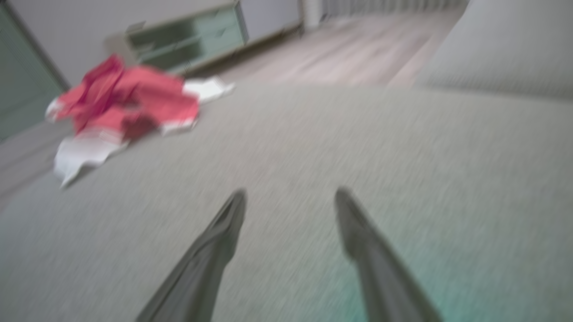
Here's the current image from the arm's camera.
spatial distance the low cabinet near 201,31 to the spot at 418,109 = 82 inches
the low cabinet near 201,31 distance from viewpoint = 69 inches
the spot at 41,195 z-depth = 11 inches
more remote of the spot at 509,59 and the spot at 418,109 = the spot at 509,59
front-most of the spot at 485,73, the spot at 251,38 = the spot at 485,73
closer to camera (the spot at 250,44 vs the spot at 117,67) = the spot at 117,67
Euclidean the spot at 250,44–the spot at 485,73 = 87 inches
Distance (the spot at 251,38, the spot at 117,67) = 84 inches
